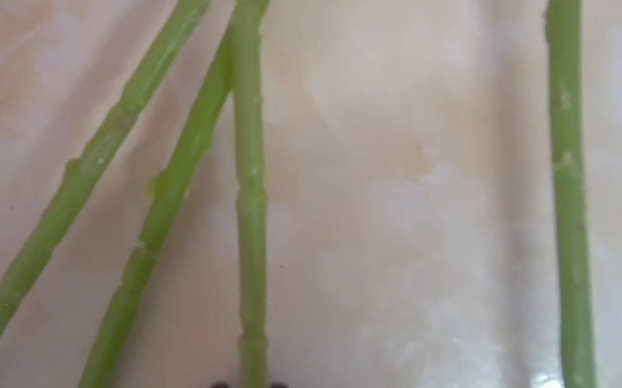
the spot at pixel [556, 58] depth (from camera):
101 millimetres
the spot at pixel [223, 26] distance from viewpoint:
95 millimetres
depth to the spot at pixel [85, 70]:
94 millimetres
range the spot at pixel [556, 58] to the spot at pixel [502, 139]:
17 millimetres
